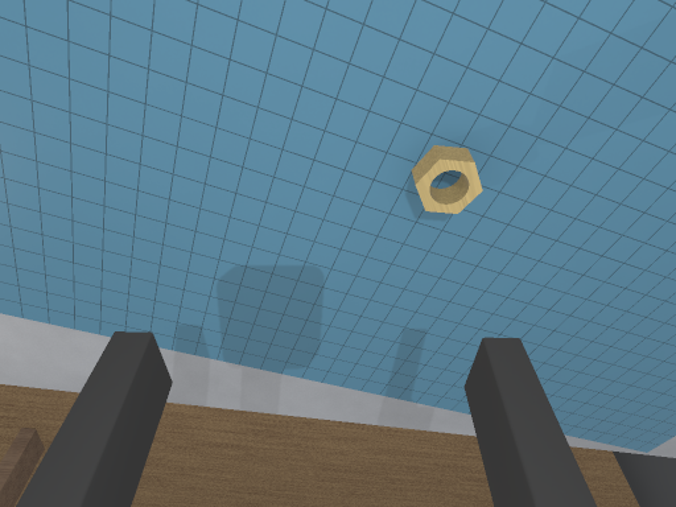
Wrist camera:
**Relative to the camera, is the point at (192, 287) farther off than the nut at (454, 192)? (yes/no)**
yes

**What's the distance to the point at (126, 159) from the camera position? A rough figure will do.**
It's roughly 144 millimetres from the lens.

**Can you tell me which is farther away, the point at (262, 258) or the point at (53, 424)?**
The point at (53, 424), it's more distant.

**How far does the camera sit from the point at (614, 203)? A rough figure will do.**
About 155 millimetres.

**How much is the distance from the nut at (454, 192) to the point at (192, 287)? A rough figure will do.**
About 112 millimetres.

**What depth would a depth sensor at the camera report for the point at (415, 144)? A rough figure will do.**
Roughly 141 millimetres from the viewpoint.

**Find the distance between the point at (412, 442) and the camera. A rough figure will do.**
It's 1856 millimetres away.

